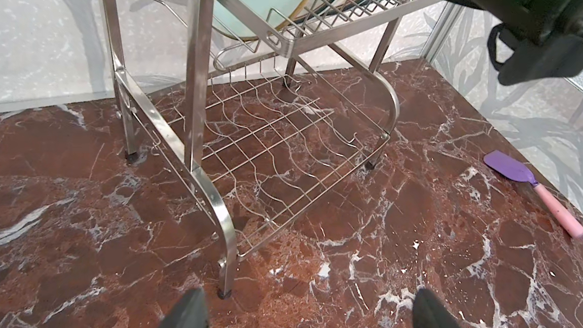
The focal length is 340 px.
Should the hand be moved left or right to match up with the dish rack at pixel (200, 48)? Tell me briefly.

Left for the dish rack at pixel (200, 48).

